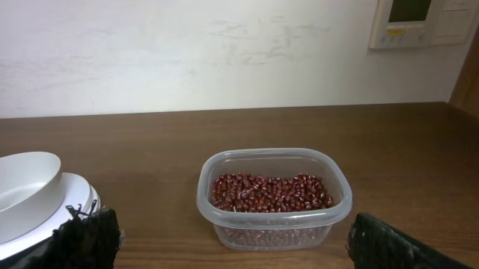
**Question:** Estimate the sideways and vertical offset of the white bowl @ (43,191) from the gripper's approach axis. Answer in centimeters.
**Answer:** left 20 centimeters, then down 9 centimeters

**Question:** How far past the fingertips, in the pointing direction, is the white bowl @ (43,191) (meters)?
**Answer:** roughly 0.13 meters

